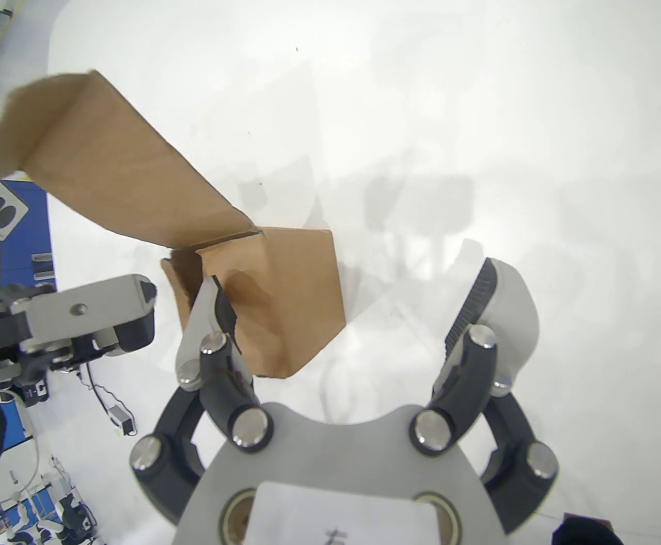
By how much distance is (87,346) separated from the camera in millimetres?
161

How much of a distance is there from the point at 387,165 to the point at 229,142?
0.509ft

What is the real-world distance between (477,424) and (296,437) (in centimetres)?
17.0

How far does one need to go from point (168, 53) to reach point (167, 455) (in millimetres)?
369

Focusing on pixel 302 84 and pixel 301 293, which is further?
pixel 302 84

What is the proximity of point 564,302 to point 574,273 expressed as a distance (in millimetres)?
17

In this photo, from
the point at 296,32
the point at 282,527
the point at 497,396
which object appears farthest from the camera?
the point at 296,32

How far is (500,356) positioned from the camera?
2.86 inches

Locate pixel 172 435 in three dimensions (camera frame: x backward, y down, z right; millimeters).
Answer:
(-68, 51, -50)

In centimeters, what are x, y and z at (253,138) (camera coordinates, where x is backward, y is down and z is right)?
(-21.5, -11.0, -7.6)

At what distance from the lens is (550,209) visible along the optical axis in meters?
0.137

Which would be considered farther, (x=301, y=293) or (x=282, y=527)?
(x=301, y=293)

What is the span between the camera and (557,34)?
0.408 feet

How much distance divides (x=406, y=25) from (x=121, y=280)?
22.4 cm

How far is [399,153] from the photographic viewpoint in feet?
0.547

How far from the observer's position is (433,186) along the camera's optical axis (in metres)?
0.161

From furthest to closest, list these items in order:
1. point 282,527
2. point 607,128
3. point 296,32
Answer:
1. point 296,32
2. point 607,128
3. point 282,527

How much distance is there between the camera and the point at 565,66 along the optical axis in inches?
4.94

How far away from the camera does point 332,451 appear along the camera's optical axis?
52 mm

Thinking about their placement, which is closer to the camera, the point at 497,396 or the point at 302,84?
the point at 497,396

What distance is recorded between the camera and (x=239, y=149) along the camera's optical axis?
0.223 metres

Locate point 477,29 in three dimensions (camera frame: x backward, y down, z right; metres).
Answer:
(-0.140, -0.139, 0.082)

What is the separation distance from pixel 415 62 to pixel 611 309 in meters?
0.187
